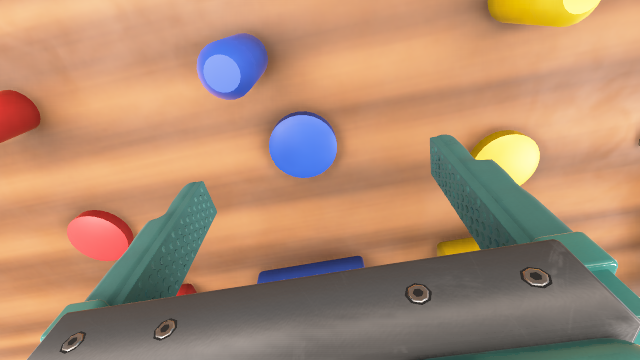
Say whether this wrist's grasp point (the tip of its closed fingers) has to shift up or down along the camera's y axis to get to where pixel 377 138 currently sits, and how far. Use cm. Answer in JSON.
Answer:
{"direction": "up", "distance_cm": 2.6}

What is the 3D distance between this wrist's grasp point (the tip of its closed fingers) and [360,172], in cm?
7.1

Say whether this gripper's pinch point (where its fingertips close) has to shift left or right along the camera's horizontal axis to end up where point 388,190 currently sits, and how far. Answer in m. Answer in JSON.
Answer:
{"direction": "right", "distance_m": 0.052}

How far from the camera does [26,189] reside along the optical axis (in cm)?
22.1

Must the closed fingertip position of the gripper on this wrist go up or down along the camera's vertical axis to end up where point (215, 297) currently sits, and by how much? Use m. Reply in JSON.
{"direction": "down", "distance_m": 0.027}

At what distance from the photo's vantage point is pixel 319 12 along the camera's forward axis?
0.551 ft

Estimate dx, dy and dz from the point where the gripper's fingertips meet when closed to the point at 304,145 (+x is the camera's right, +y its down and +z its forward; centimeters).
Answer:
(-0.8, -2.0, 4.3)

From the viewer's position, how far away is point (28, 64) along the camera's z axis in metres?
0.180

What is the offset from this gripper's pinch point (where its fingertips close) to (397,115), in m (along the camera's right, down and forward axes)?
(0.052, -0.040, 0.044)

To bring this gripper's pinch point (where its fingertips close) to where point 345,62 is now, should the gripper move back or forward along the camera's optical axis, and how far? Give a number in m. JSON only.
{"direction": "forward", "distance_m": 0.028}

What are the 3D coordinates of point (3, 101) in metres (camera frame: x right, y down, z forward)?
(-0.181, -0.045, 0.176)

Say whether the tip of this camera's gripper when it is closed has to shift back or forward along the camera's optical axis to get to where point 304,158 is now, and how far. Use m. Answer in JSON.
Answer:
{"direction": "forward", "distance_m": 0.047}

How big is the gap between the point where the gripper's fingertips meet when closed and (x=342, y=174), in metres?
0.067

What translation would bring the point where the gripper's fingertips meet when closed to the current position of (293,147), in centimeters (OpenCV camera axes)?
(-1.5, -1.9, 4.3)

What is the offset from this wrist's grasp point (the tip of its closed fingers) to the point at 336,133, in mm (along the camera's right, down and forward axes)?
(13, -29, 50)

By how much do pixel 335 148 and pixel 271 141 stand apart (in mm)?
41

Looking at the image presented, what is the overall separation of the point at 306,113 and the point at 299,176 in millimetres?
43

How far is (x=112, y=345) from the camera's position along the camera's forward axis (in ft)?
0.201

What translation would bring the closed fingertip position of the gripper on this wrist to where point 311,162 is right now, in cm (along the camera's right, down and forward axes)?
(-0.4, -1.0, 4.9)

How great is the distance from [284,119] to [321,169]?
4.1 centimetres
